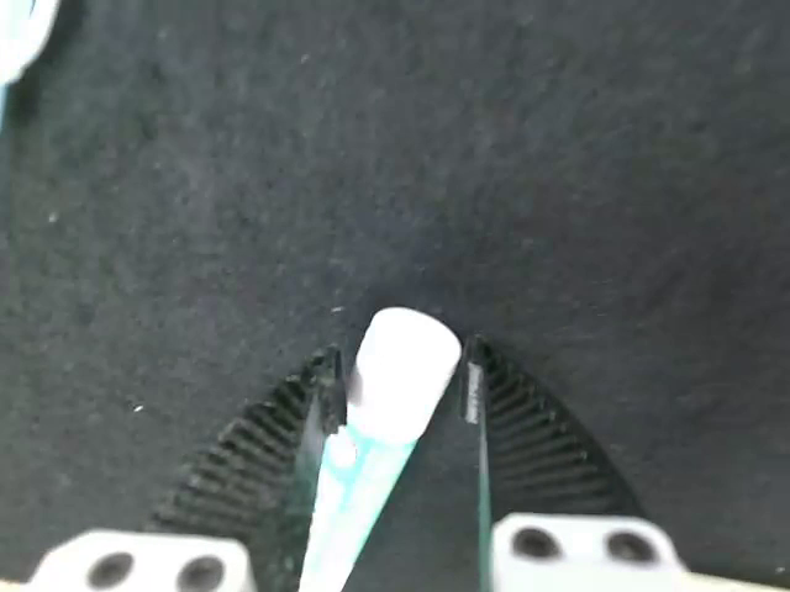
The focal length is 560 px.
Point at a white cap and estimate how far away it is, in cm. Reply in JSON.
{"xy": [407, 357], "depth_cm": 11.9}
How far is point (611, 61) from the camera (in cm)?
9.7
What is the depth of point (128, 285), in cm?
12.3
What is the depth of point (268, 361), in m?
0.131
